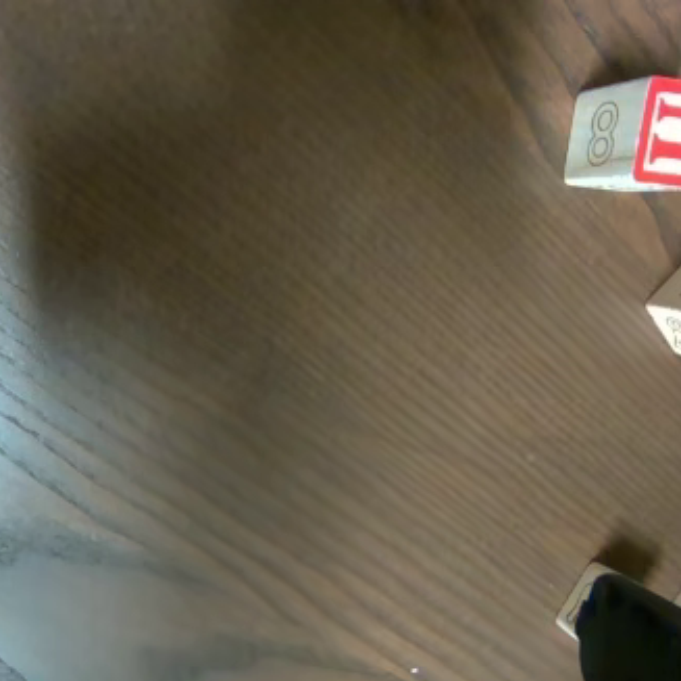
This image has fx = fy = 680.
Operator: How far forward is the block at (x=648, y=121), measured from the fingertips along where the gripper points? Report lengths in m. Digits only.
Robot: 0.142
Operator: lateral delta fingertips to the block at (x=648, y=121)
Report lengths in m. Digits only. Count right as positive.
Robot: +0.120
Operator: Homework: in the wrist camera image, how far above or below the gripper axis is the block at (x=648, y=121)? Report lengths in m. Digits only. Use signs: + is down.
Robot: -0.052
